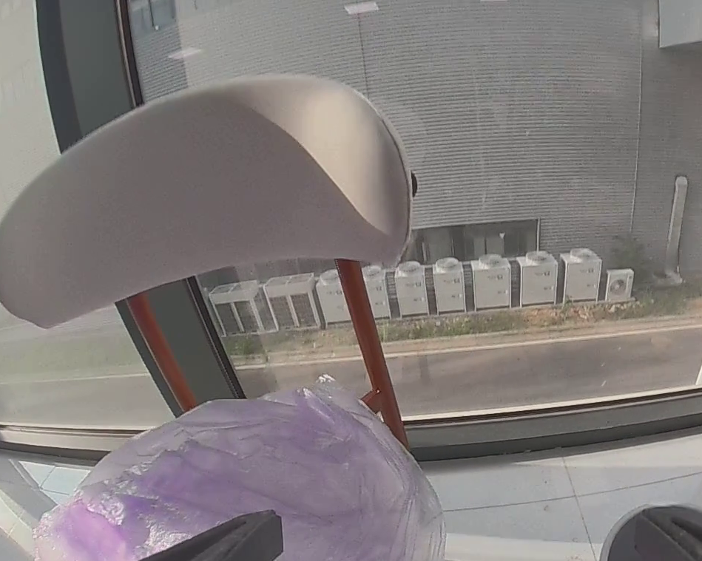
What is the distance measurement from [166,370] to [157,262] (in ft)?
0.63

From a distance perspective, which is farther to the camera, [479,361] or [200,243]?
[479,361]

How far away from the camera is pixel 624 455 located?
2.192ft

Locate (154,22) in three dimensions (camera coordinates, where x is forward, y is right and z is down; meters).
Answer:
(0.603, -0.359, -0.447)

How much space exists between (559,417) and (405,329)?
43.3cm

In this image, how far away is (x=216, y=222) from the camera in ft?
1.26

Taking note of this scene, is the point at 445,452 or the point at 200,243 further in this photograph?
the point at 445,452

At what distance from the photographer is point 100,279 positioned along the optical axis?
16.12 inches

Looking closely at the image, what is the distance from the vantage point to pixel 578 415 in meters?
0.76

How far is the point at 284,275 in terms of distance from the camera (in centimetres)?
77.1

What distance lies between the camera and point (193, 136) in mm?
348

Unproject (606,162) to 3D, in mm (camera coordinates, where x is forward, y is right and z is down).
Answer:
(575, 434, -222)

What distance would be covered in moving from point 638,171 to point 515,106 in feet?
0.85

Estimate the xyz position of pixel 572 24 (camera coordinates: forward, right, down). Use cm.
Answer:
(49.7, 32.4, -42.7)

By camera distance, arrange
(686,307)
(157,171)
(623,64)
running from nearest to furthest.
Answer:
(157,171) → (623,64) → (686,307)

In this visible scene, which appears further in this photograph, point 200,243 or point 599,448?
point 599,448

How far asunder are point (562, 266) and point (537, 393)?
324mm

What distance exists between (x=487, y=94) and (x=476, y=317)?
41.8cm

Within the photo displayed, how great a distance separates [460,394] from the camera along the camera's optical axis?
0.83 m

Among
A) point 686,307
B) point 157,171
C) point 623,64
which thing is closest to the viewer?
point 157,171

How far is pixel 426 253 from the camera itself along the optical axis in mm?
706

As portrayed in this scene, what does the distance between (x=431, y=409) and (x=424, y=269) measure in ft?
1.18

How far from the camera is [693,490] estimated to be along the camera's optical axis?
525mm
